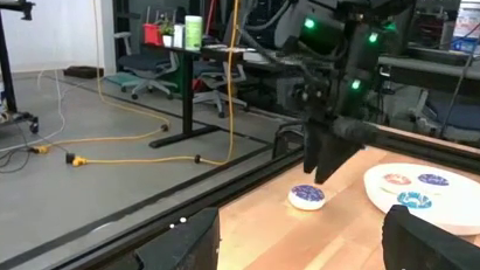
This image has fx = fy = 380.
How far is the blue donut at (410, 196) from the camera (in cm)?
53.6
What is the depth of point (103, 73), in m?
4.81
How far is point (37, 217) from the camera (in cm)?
192.8
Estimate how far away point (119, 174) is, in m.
2.49
